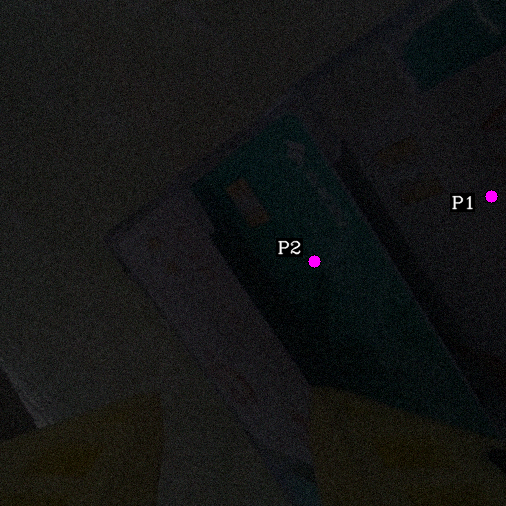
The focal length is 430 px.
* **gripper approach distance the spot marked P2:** 0.01 m
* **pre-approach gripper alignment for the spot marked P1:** right 0.04 m / up 0.05 m
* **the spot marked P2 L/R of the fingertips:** right
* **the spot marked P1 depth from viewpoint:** 0.07 m
